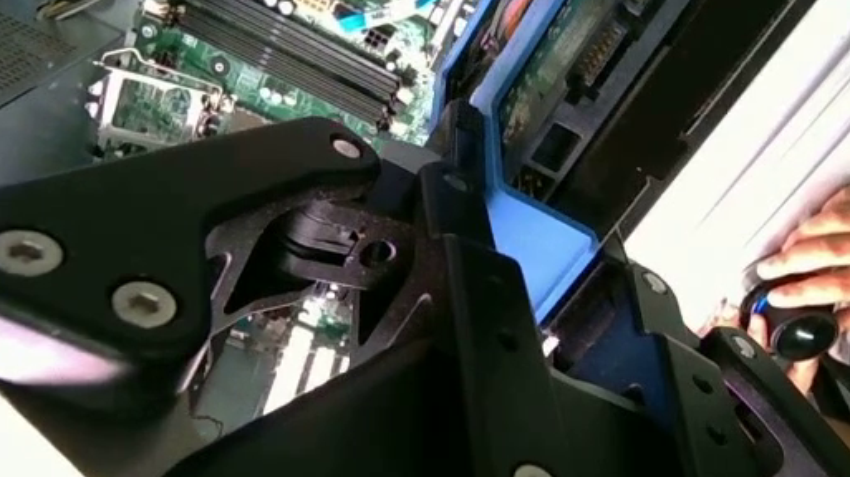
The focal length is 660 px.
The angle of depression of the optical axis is 57 degrees.
